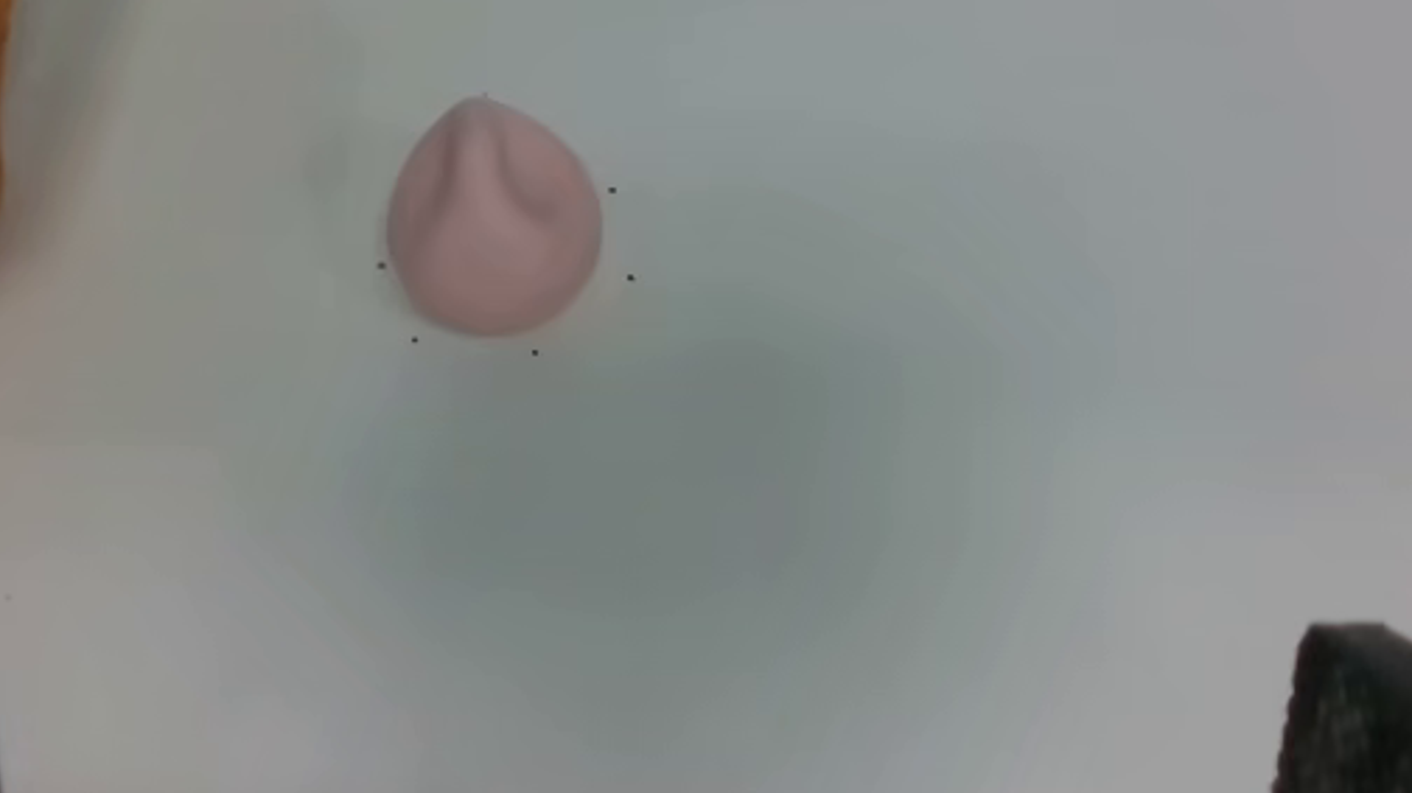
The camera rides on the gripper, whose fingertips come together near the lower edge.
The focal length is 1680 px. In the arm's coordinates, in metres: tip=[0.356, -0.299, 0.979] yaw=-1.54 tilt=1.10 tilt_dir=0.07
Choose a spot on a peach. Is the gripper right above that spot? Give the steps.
Peach: pixel (494, 219)
Spot straight below the gripper: below the picture
Error right in the picture ≈ -0.044 m
Error up in the picture ≈ 0.281 m
Picture right, in the arm's axes = (cos(yaw), sin(yaw)) = (cos(-1.54), sin(-1.54)) = (0.031, -1.000)
Picture up, in the arm's axes = (-sin(yaw), cos(yaw)) = (1.000, 0.031)
Move = error right × picture right + error up × picture up = -0.044 × (0.031, -1.000) + 0.281 × (1.000, 0.031) = (0.280, 0.053) m
Target = tip + move = (0.356, -0.299) + (0.280, 0.053) = (0.636, -0.246) m
Length of the move = √(0.280² + 0.053²) = 0.285 m
Lined up (within 0.02 m)? 0.285 ≥ 0.02, so no
